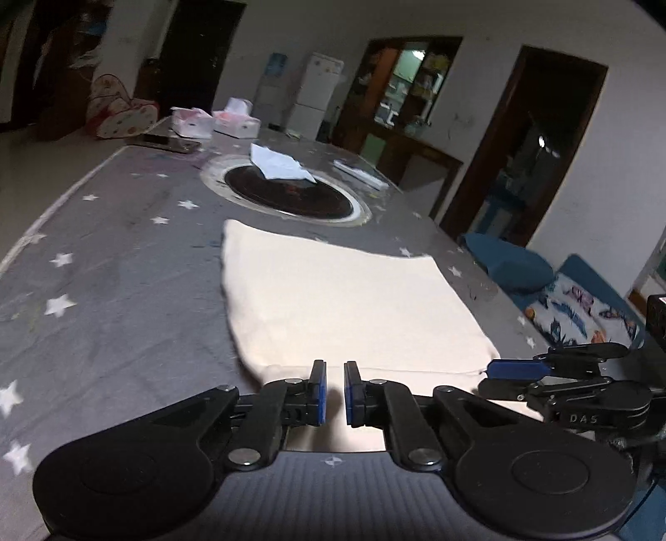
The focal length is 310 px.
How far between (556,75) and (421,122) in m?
1.47

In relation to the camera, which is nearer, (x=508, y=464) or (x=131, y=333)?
(x=508, y=464)

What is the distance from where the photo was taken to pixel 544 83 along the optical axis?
1.80 m

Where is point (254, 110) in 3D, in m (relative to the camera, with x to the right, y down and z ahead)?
(-1.248, -2.807, 4.072)

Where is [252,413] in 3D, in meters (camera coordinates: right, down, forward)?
(-0.023, 0.034, 0.079)

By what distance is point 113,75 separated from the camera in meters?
2.34

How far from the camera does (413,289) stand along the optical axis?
1.192 ft

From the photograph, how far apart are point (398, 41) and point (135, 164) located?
4.54 metres

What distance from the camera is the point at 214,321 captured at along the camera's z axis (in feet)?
0.75

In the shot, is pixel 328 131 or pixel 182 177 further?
pixel 328 131

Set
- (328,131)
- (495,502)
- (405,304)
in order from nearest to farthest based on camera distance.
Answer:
(495,502) < (405,304) < (328,131)

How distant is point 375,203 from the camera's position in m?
0.63

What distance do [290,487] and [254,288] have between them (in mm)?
223

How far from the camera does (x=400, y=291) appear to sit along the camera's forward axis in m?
0.35

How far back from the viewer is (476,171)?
2.27 meters

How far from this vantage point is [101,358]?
0.16 meters

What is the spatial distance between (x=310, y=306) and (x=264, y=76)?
16.116 feet

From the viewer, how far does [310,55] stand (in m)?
3.69

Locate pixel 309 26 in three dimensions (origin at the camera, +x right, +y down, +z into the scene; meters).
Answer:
(-0.386, -4.028, 3.382)

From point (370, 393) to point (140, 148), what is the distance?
2.092 feet

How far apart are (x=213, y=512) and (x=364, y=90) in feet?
16.67

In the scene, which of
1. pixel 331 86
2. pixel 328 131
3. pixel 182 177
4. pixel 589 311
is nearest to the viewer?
pixel 182 177

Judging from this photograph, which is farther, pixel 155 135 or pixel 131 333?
pixel 155 135
